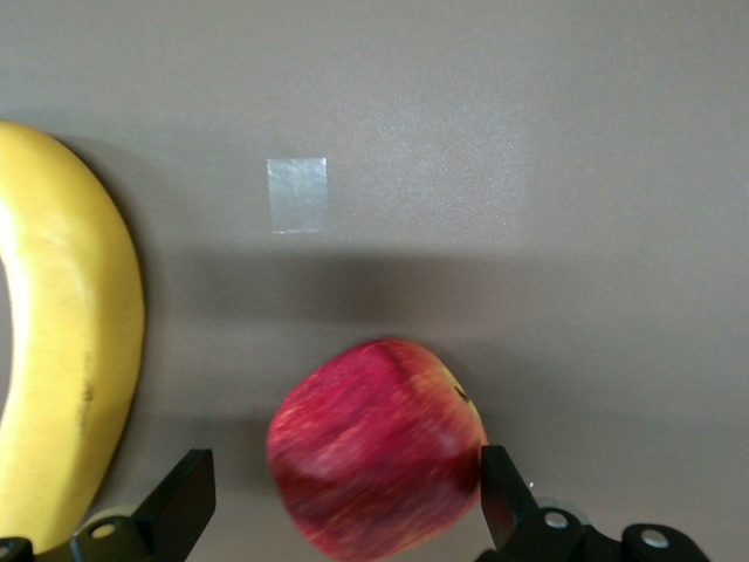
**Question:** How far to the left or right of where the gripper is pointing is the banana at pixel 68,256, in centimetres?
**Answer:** 10 centimetres to the left

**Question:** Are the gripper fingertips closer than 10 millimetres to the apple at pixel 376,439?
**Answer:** Nope

